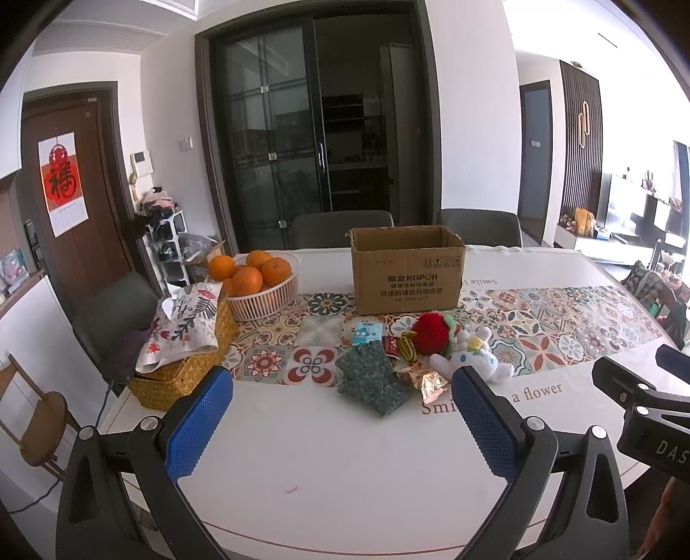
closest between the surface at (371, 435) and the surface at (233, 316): the surface at (371, 435)
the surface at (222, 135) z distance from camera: 59.3 inches
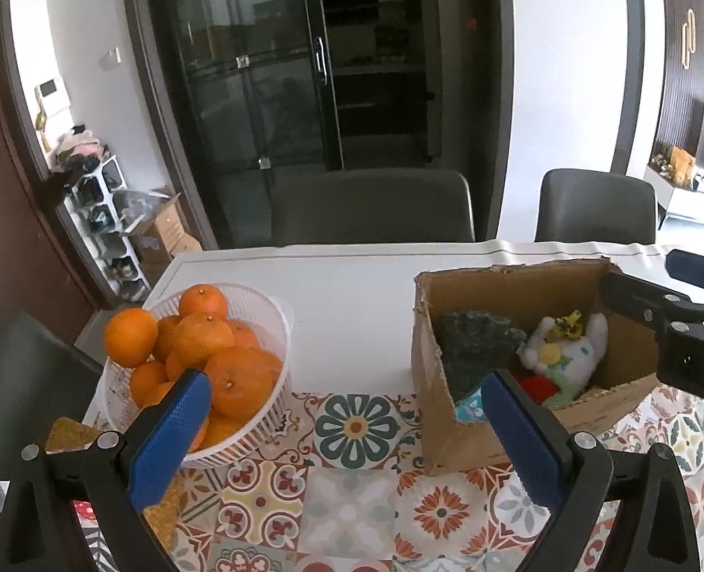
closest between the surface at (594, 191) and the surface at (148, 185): the surface at (594, 191)
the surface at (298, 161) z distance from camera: 56.5 inches
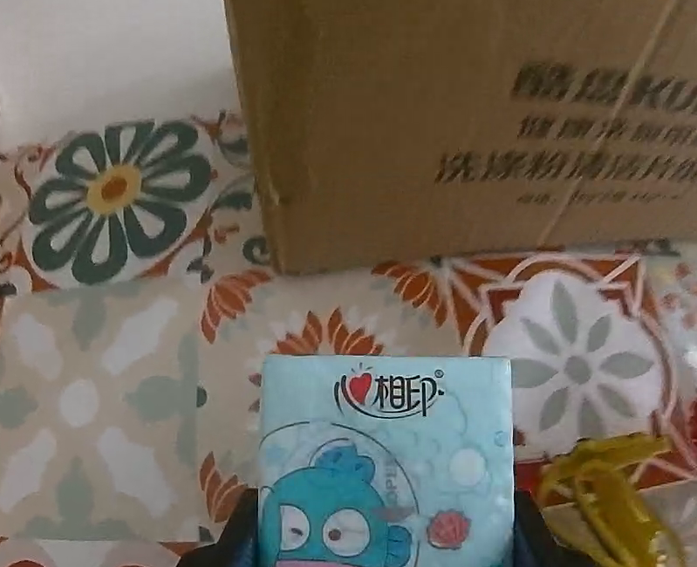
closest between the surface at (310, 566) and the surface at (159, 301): the surface at (310, 566)
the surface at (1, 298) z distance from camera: 7.8 inches
